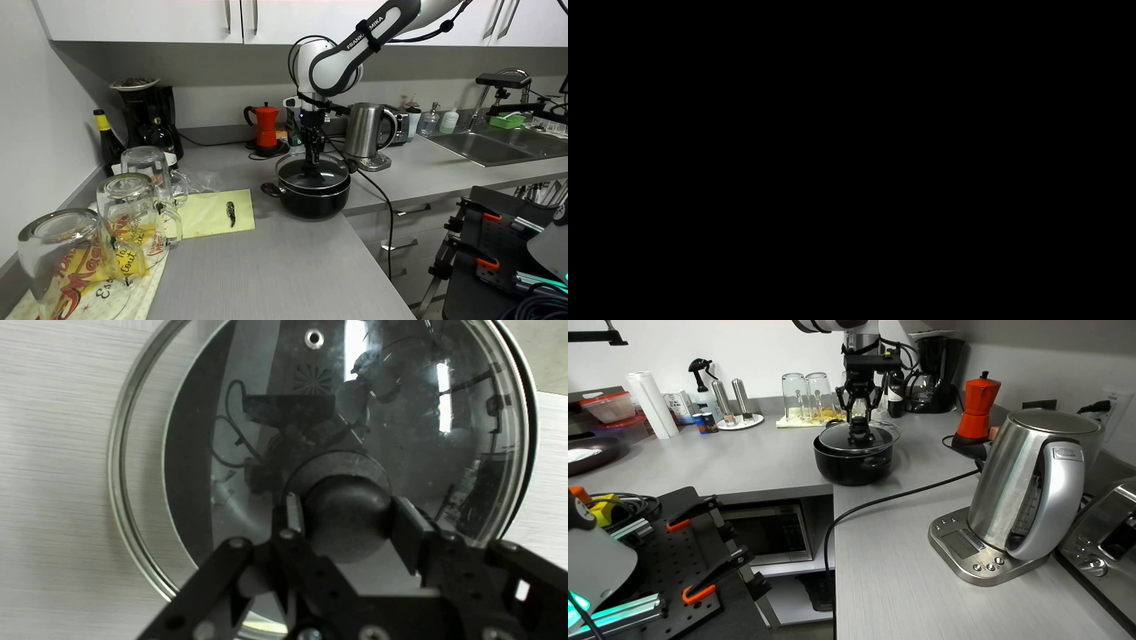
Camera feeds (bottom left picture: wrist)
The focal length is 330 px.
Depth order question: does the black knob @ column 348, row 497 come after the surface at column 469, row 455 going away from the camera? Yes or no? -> no
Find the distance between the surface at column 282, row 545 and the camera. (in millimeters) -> The surface at column 282, row 545 sits about 119 mm away.
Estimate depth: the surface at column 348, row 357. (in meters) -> 0.177 m from the camera.
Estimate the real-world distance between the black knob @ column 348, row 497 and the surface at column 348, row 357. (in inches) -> It's about 3.1 in.
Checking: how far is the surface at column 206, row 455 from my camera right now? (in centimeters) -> Looks like 18.8 cm.
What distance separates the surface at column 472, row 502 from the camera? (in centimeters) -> 21.9 cm, roughly.
